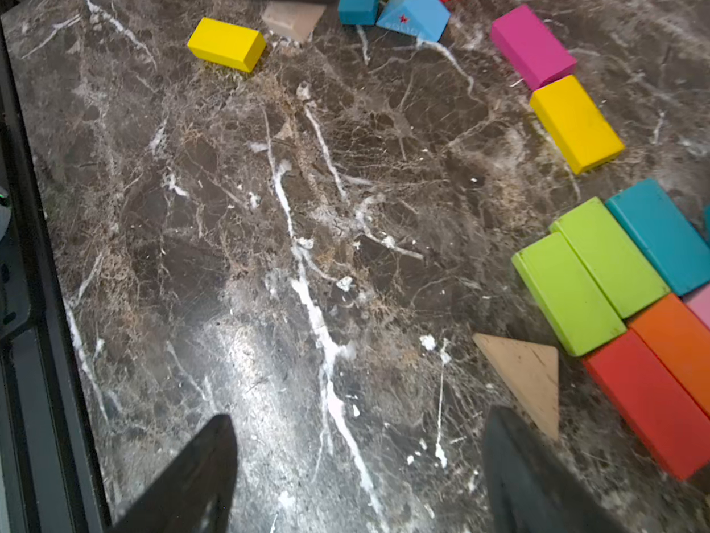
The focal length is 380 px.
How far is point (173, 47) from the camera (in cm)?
35.2
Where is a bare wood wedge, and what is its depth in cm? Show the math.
Pixel: (521, 376)
Opposite edges: (510, 391), (558, 357)
Size in the image = √((558 - 510)² + (391 - 357)²) = 59 px
Physical size ≈ 2.9 cm
Distance from the camera = focal length · physical size / size in the image = 380 · 2.9 / 59 = 18.7 cm
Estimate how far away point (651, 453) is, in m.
0.195
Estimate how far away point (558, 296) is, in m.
0.217
